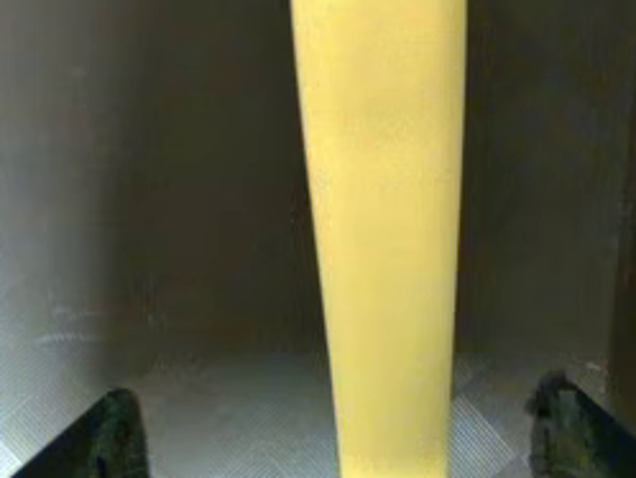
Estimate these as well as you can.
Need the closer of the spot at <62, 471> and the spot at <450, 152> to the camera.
The spot at <62, 471>.
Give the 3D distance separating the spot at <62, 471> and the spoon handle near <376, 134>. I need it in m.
0.052 m.
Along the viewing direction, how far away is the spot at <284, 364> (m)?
0.114 m.
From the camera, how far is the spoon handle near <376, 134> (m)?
0.102 m.
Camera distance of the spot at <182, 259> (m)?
0.112 m.
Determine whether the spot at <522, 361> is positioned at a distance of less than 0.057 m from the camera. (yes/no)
No.
